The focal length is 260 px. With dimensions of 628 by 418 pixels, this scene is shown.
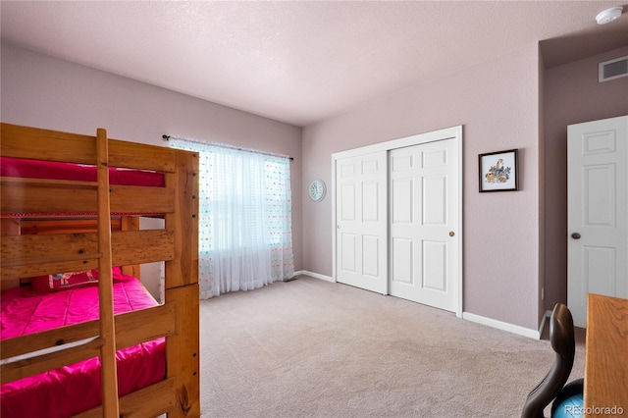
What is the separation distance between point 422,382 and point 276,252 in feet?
9.51

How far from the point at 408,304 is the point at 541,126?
229 centimetres

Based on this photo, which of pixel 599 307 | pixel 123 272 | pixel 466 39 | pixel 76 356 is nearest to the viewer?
pixel 76 356

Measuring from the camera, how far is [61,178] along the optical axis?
1023 mm

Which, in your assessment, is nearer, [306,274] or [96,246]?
[96,246]

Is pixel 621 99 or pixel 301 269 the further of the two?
pixel 301 269

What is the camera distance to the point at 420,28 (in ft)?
7.01

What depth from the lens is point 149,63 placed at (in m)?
2.65

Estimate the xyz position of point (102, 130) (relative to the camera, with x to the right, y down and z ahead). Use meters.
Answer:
(-0.79, -0.30, 0.98)

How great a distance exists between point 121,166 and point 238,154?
9.29 ft

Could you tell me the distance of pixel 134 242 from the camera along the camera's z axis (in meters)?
1.12

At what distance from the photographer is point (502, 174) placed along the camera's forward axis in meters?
2.54

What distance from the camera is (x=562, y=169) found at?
277cm

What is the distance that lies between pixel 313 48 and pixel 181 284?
2240 mm

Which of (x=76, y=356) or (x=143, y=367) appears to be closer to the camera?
(x=76, y=356)

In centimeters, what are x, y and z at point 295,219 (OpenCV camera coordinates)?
(-32, 18, 465)

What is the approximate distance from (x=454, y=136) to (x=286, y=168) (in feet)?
8.34

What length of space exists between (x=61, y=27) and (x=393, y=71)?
2982 mm

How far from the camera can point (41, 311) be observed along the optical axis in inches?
65.9

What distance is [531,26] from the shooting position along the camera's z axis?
2.13 metres

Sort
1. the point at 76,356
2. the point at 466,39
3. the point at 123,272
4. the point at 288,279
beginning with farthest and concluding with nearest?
the point at 288,279
the point at 123,272
the point at 466,39
the point at 76,356

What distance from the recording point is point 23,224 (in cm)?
231

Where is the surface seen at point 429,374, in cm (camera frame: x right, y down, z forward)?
(80, 115, 183)
